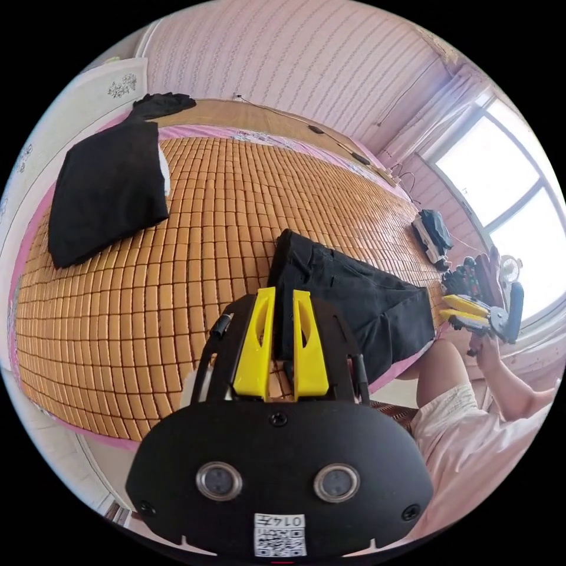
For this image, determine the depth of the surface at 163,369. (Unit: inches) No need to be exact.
Approx. 7 inches

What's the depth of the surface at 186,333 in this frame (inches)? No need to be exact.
Approx. 8 inches

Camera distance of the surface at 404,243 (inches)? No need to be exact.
Approx. 22 inches

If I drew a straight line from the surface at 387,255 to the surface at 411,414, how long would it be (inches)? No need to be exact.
Approx. 20 inches

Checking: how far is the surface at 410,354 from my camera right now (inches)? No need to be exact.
Approx. 12 inches

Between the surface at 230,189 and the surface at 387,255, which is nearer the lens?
The surface at 230,189

